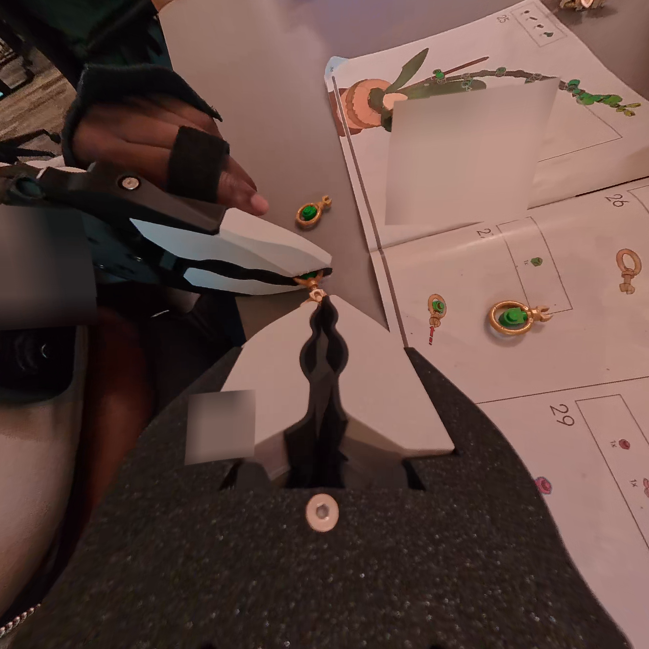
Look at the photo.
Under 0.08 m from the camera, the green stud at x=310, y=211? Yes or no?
no
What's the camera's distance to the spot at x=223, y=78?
The camera is 29.9 cm from the spot at x=223, y=78.
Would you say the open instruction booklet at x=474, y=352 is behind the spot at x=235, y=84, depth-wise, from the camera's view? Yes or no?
no
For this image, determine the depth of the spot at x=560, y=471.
11.2 cm, roughly.
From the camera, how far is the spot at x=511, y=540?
Roughly 4.9 cm.
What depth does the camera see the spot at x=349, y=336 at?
Somewhere near 10.0 cm.
